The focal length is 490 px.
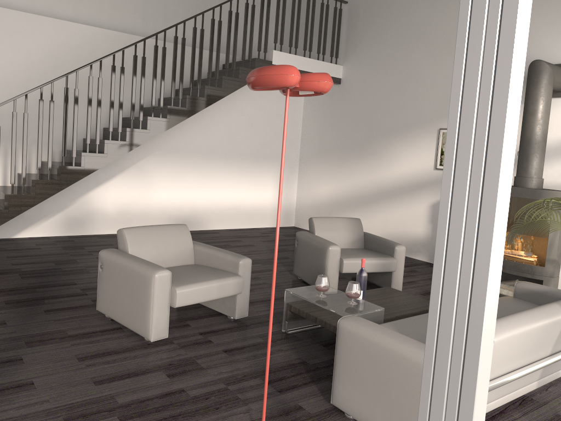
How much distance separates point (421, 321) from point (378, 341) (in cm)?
74

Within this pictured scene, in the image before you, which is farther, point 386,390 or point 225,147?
point 225,147

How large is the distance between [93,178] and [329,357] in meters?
5.00

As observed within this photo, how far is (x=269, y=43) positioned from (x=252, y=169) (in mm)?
2872

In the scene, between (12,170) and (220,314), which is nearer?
(220,314)

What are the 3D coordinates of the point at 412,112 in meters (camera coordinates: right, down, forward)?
(1.98, -1.19, 7.27)

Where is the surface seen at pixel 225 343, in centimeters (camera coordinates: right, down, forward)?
(-40, 111, 356)

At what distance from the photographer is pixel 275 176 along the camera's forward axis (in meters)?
9.11

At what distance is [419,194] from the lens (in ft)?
23.5

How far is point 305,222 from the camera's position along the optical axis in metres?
9.23

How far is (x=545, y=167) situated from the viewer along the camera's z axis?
573cm

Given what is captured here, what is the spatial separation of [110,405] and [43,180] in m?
3.95

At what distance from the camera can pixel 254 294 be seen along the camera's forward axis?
484 cm

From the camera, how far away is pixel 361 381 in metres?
2.54

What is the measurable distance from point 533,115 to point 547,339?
3372 millimetres

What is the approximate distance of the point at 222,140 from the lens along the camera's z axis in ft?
27.4

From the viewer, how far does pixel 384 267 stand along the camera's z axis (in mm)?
5022

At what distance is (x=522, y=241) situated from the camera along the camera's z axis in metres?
5.42

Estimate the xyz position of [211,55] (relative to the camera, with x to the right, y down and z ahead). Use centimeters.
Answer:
(-99, -196, 696)

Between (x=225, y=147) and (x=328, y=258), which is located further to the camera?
(x=225, y=147)

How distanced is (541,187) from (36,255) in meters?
5.78

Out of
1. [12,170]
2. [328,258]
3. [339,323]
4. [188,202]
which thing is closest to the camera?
[339,323]

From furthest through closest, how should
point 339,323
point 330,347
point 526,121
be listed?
1. point 526,121
2. point 330,347
3. point 339,323
